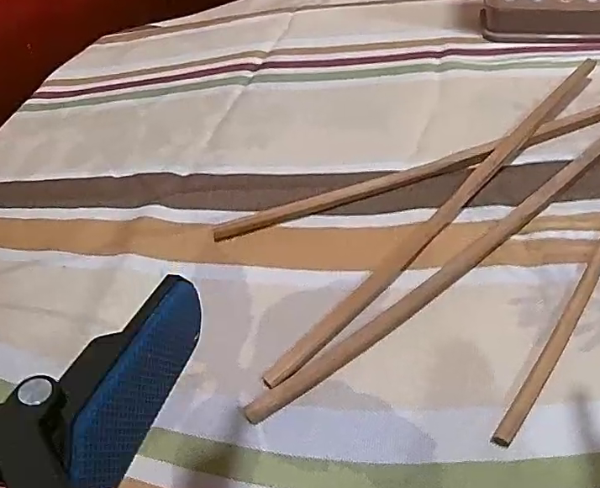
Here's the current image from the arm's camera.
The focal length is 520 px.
- the spot at <139, 121> camera depth (centimetres): 34
- farthest of the spot at <342, 210> and the spot at <335, 134>: spot at <335, 134>
- the spot at <508, 440> depth value (centimetres): 14
- depth of the spot at <42, 130> (centimetres): 37
- the spot at <523, 61> distance from viewpoint (centimetres): 29
- range to the spot at <291, 472> (centimetres): 15
